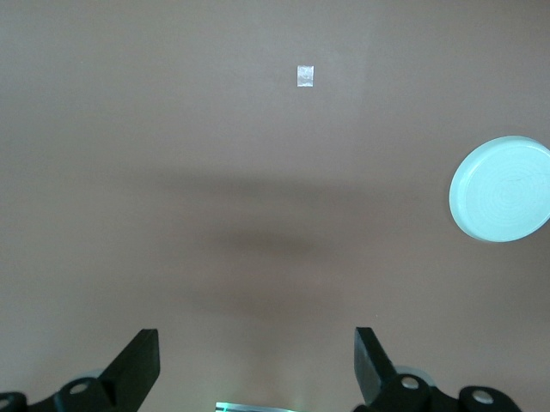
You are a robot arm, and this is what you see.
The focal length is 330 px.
Question: For pixel (x=484, y=133) and pixel (x=317, y=378), which is farther from the camera? Answer in a sentence.
Answer: Between pixel (x=484, y=133) and pixel (x=317, y=378), the greater distance from the camera belongs to pixel (x=317, y=378).

Question: For pixel (x=152, y=115) and pixel (x=536, y=297), which is farther from the camera? Answer in a sentence.
Answer: Between pixel (x=152, y=115) and pixel (x=536, y=297), the greater distance from the camera belongs to pixel (x=536, y=297).

Question: For pixel (x=394, y=312) and pixel (x=510, y=48), which is farther from the camera? Answer in a sentence.
Answer: Between pixel (x=394, y=312) and pixel (x=510, y=48), the greater distance from the camera belongs to pixel (x=394, y=312).

Question: How far apart are pixel (x=426, y=227) and pixel (x=317, y=378) in real space, point to point? Answer in a sentence.
Answer: Pixel (x=426, y=227) and pixel (x=317, y=378) are 36.6 cm apart.

Question: Report the depth value at pixel (x=426, y=227). Answer in a sentence.
Answer: The depth at pixel (x=426, y=227) is 56.7 cm.

